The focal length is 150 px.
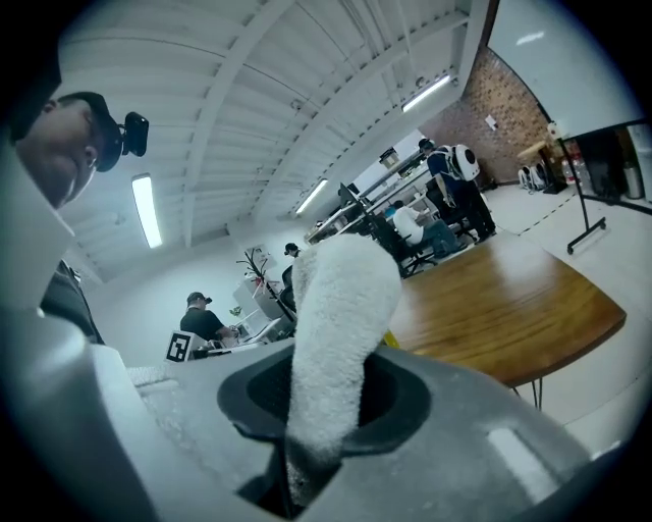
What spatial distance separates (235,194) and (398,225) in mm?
2921

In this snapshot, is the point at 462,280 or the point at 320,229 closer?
the point at 462,280

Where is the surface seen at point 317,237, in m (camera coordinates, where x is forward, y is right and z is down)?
(4.548, -0.322, -0.767)

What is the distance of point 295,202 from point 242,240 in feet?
6.226

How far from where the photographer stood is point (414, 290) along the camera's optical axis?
604mm

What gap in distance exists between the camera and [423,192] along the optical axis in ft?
8.880

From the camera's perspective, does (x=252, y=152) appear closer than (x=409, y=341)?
No

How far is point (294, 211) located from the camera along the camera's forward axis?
14.338ft

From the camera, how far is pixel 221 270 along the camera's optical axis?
2.641m

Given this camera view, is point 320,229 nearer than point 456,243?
No

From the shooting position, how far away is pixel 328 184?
3935 mm

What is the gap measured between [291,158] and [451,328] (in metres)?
2.917

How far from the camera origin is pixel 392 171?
9.595ft

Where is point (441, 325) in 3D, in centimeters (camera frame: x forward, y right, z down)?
(34.6, 30.9, 17.2)

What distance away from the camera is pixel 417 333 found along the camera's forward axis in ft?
1.264

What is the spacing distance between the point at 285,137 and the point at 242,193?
50.44 inches

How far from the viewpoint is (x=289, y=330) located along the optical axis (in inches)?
84.94
